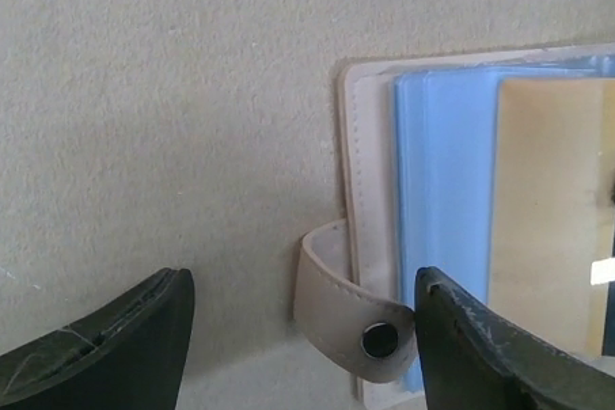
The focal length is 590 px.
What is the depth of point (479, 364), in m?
0.09
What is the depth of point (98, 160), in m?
0.14
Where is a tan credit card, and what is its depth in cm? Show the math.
Position in the image: (588, 300)
Opposite edges: (588, 353), (602, 79)
Span in pixels = sqrt((602 - 588)^2 + (353 - 79)^2) = 274 px
Real span ≈ 8.6 cm
Distance = focal length * real span / span in pixels = 590 * 8.6 / 274 = 18.5 cm
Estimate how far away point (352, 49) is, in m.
0.16
